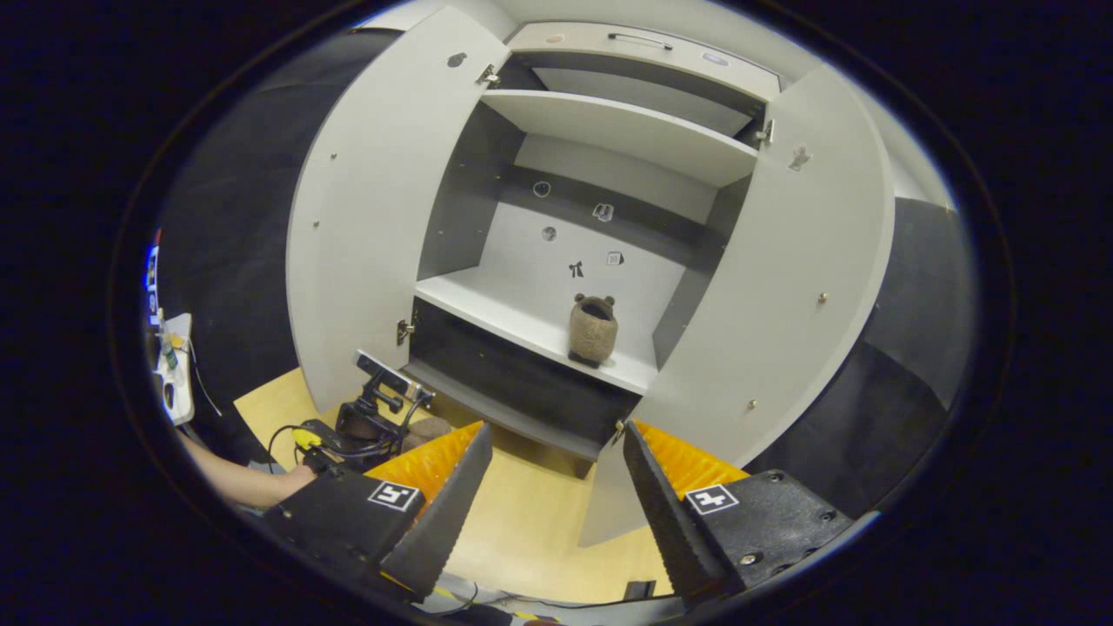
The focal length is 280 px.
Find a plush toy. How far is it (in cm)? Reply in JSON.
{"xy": [593, 324], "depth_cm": 40.2}
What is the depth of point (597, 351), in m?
0.41
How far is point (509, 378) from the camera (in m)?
0.62
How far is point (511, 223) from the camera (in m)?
0.68
